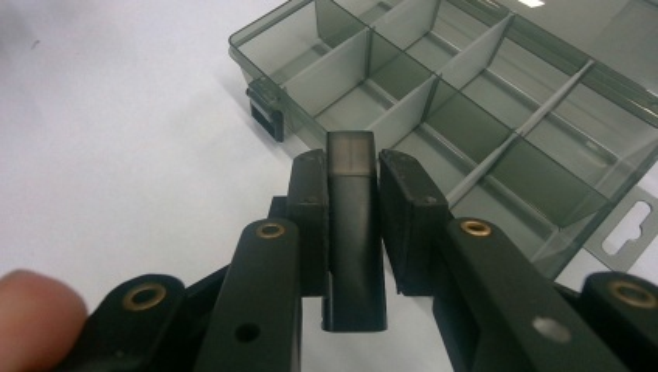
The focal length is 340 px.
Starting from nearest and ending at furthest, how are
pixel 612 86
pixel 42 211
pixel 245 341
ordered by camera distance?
pixel 245 341 < pixel 612 86 < pixel 42 211

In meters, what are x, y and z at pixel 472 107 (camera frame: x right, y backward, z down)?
(0.070, -0.163, -0.038)

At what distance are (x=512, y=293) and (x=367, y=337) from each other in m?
0.118

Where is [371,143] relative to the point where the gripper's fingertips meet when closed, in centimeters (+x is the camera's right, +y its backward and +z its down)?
(0.6, -0.3, -2.1)

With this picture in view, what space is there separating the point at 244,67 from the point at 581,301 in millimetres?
177

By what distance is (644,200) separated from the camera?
0.145 m

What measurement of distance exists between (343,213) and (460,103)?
10.4cm

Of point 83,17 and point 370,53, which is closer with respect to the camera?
point 370,53

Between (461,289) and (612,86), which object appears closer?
(461,289)

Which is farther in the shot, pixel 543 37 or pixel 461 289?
pixel 543 37

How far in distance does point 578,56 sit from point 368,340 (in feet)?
0.581

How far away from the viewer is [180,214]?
0.620 feet

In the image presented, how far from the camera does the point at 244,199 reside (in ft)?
0.627

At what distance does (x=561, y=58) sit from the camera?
6.97 inches

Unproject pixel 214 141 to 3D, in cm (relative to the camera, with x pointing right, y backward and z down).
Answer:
(-7.0, -20.8, -2.7)

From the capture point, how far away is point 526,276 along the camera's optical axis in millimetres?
59

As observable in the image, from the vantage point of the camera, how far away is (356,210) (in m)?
0.101

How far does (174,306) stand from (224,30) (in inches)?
9.43

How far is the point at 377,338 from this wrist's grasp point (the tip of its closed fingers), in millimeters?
82

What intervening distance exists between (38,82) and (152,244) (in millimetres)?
161

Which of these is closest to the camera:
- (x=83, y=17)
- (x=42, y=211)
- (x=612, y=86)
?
(x=612, y=86)

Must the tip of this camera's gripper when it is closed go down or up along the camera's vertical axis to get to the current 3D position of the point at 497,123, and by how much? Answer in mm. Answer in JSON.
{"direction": "up", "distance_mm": 36}

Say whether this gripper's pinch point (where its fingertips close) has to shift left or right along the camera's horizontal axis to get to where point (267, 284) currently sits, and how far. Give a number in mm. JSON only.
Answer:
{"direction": "left", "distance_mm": 19}

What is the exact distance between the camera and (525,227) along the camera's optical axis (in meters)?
0.176

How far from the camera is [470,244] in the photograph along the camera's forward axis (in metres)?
0.068

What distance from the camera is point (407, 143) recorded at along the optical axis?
0.200 metres

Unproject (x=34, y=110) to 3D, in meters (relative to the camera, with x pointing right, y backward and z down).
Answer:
(-0.198, -0.226, -0.051)
